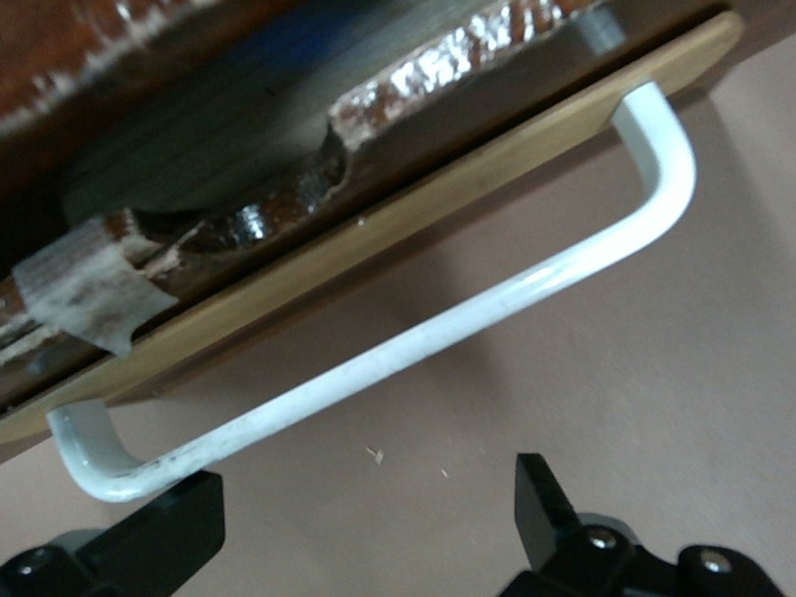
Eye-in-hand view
In the photo, the handle is found to the left of the gripper.
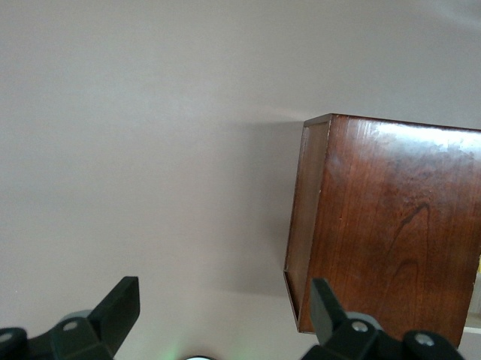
In the photo, the block is found to the right of the gripper.
